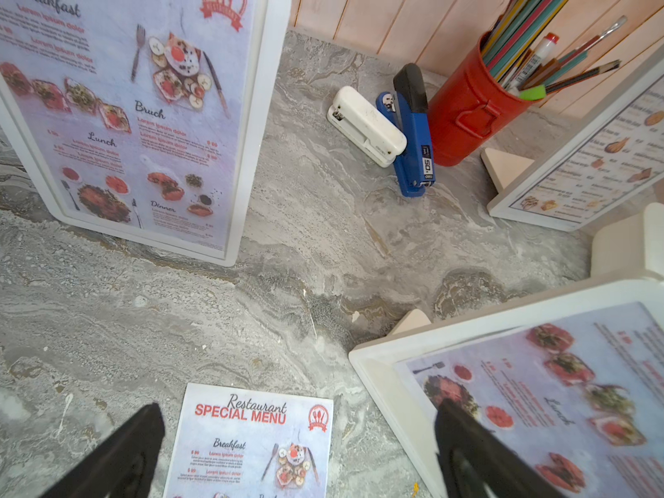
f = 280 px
If the gripper slid straight sideways into the pen cup located at (x=472, y=108), which side of the pen cup located at (x=472, y=108), as the camera sees it, would not take the hit, right or left?
right
In which direction, left or right, would the pen cup located at (x=472, y=108) travel across the frame if it were taken away from the middle?
right
